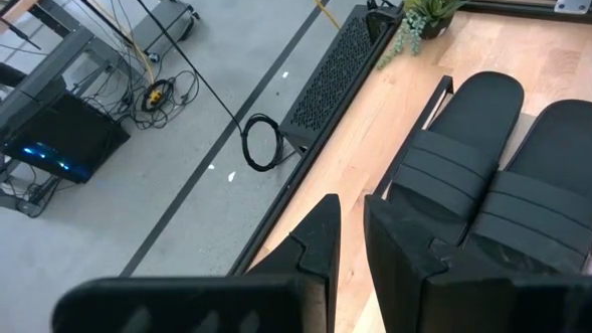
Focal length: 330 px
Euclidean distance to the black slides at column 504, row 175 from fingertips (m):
0.254
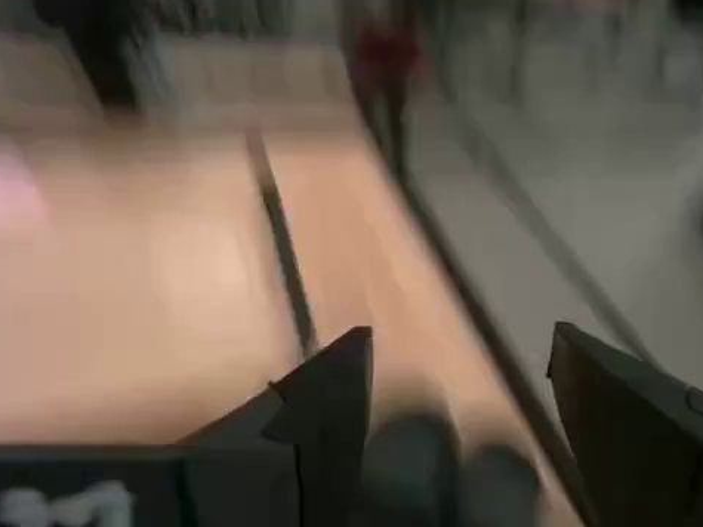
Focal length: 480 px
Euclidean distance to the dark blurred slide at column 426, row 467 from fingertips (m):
0.319
